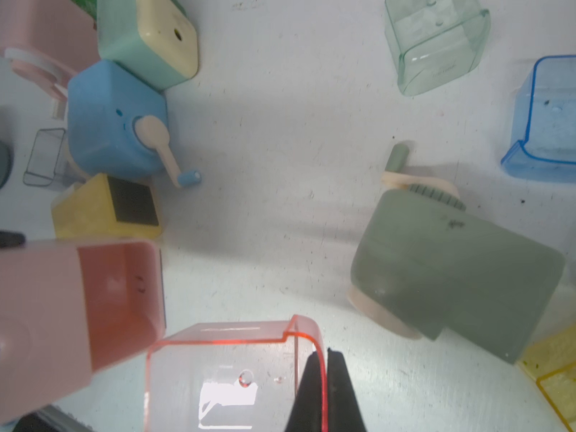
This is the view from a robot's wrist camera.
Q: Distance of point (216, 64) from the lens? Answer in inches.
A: 9.9 inches
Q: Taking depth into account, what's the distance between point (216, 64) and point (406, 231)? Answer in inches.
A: 9.4 inches
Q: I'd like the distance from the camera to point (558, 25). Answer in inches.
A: 5.9 inches
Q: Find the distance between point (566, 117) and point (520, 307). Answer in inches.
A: 4.9 inches
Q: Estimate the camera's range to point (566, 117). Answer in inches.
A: 5.5 inches
